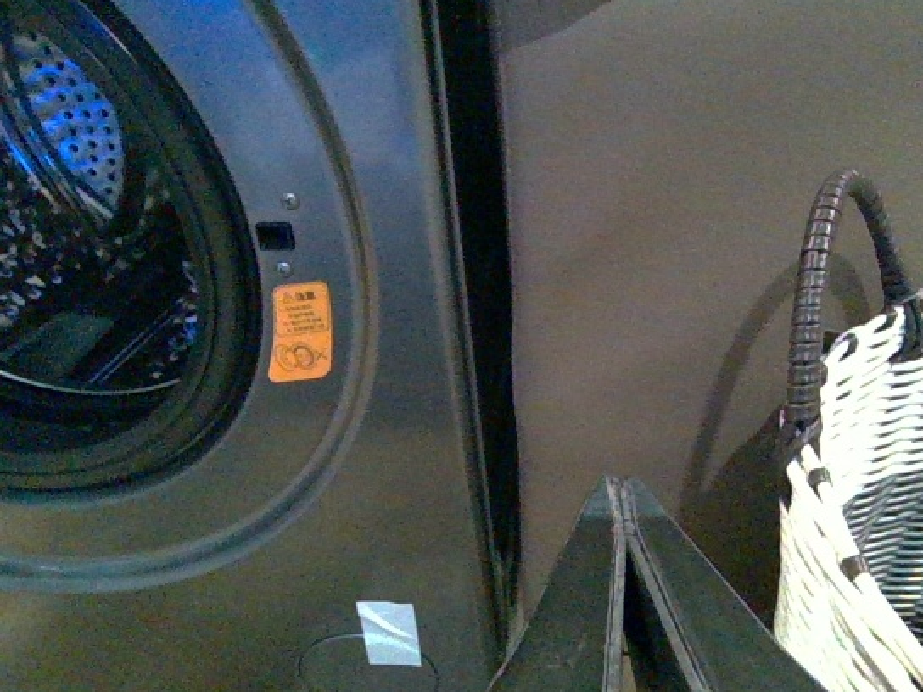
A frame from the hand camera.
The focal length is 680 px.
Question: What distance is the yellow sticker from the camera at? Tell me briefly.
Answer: Looks like 36.4 cm.

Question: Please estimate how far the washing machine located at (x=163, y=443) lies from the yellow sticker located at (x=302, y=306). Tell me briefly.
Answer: 15.1 cm or so.

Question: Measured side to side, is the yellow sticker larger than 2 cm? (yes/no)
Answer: yes

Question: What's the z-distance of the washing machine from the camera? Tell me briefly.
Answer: Looks like 42.4 cm.

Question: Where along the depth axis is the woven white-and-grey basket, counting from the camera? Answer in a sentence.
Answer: The depth is 36.9 cm.

